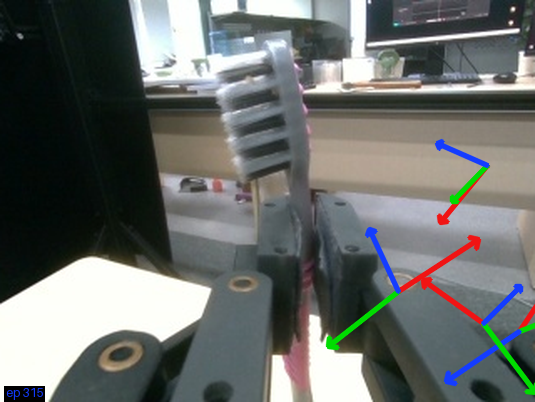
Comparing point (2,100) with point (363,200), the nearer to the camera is point (2,100).
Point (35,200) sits 4.2 feet from the camera.
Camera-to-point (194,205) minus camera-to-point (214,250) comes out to 1.8 feet.
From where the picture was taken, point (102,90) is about 4.2 feet away.
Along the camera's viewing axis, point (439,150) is 4.5 feet out.
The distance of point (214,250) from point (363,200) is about 3.4 feet.
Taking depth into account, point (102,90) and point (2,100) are 1.0 feet apart.
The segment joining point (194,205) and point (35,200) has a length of 4.0 feet.
